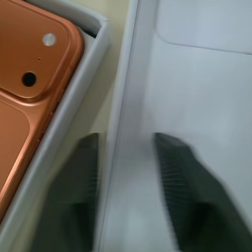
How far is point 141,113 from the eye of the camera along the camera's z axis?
0.101 meters

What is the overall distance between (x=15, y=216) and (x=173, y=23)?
4.75 inches

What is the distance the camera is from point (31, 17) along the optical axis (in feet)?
0.304

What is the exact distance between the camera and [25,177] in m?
0.089

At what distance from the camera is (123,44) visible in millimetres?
101

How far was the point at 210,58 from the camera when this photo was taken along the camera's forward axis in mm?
111

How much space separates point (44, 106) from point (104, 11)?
0.064 m

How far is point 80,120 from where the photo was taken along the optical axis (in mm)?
109

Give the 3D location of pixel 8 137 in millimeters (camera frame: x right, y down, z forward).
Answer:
(-52, 5, 88)

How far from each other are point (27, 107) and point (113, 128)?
0.041 metres

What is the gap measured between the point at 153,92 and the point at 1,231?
9.4 centimetres

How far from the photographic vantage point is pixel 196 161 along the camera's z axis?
0.075 m

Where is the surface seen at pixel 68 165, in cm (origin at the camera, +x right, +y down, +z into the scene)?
(-2.0, 1.4, 7.0)

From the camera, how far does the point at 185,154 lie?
0.077 m
